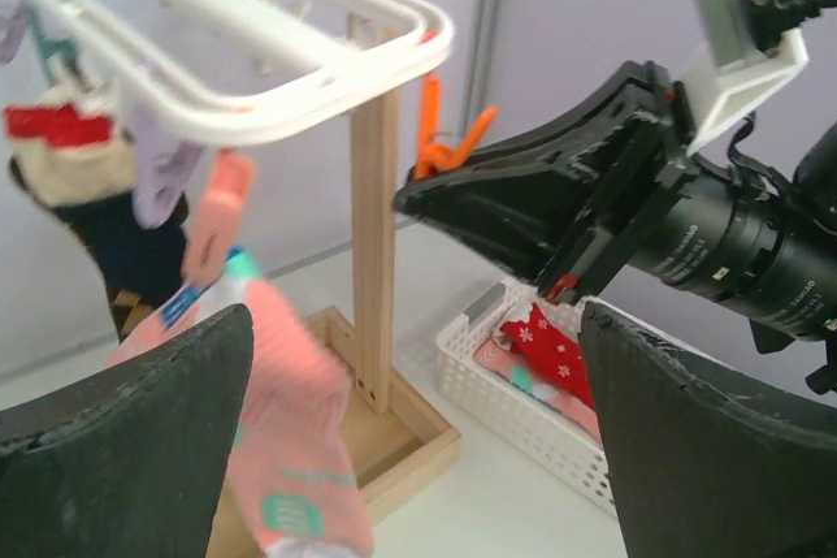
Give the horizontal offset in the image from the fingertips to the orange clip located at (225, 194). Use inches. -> 2.7in to the left to line up with the orange clip located at (225, 194).
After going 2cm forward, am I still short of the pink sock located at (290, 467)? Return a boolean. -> True
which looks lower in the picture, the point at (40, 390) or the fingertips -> The point at (40, 390) is lower in the picture.
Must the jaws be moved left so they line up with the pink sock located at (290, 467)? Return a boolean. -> True
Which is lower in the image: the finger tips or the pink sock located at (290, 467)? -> In the image, the pink sock located at (290, 467) appears lower than the finger tips.
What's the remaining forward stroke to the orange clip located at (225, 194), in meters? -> About 0.062m.
